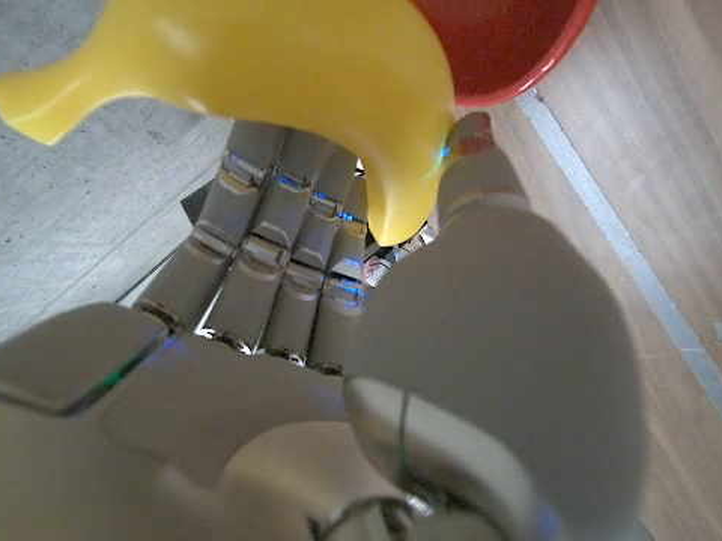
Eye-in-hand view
the spot at [524, 173] farther than the spot at [668, 30] by: 4.8 inches
the spot at [62, 281] farther than the spot at [667, 119] by: 37.7 inches
the spot at [621, 256] vs the spot at [685, 145] nearer: the spot at [685, 145]
the red bowl located at [518, 53] camera depth: 6.8 inches
Euclidean the red bowl located at [518, 53]–the spot at [537, 54]: 0.7 inches
viewer distance to the spot at [537, 54]: 6.2 inches
